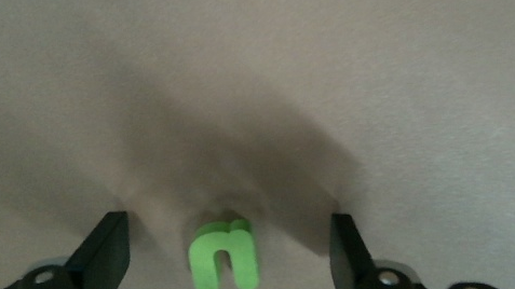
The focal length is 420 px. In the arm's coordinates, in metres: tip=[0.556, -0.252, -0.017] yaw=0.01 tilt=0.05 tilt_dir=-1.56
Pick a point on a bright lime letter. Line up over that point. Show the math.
Bright lime letter: at (243, 256)
Spot straight below the gripper: (228, 243)
Gap right in the image ≈ 0.007 m
Gap up in the image ≈ 0.005 m (as if seen from straight overhead; perspective puts the point's pixel below the landing spot)
Image right, in the arm's axes = (cos(yaw), sin(yaw)) = (cos(0.01), sin(0.01)) = (1.000, 0.010)
Image up, in the arm's axes = (-sin(yaw), cos(yaw)) = (-0.010, 1.000)
Move = gap right × image right + gap up × image up = 0.007 × (1.000, 0.010) + 0.005 × (-0.010, 1.000) = (0.007, 0.005) m
Target = tip + move = (0.556, -0.252) + (0.007, 0.005) = (0.563, -0.247) m
Length of the move = √(0.007² + 0.005²) = 0.009 m
Lined up before moving (within 0.02 m)? 0.009 < 0.02, so yes
